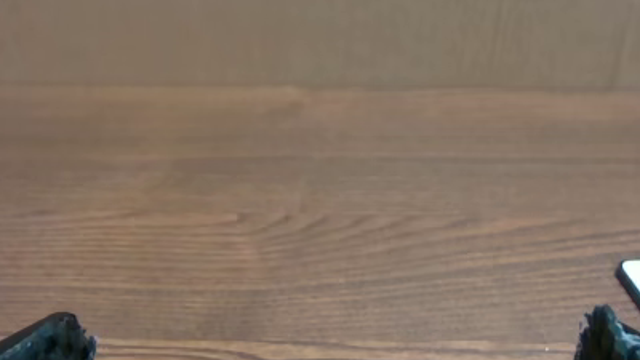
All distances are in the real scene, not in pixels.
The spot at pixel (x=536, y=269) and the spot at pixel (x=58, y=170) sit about 40.7 centimetres from each other.
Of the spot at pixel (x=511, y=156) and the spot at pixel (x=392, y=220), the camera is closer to the spot at pixel (x=392, y=220).
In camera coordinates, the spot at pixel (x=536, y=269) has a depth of 34.9 centimetres.
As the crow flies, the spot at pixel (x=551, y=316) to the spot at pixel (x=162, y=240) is 26.9 centimetres.
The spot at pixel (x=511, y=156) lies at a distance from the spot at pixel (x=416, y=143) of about 8.8 centimetres.
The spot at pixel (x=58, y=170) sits 47.4 centimetres from the camera.
